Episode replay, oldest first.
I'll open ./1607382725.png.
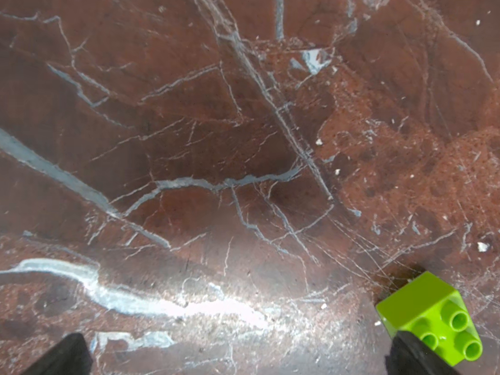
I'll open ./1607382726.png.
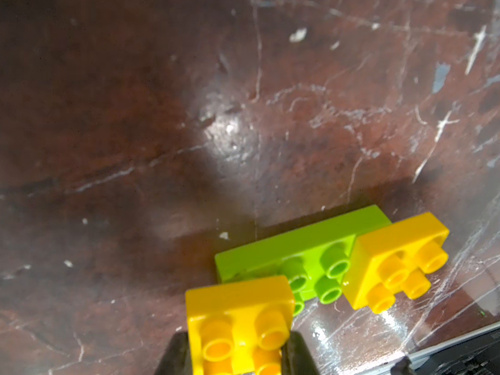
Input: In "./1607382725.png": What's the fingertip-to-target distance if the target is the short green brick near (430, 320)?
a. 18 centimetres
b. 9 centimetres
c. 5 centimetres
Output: b. 9 centimetres
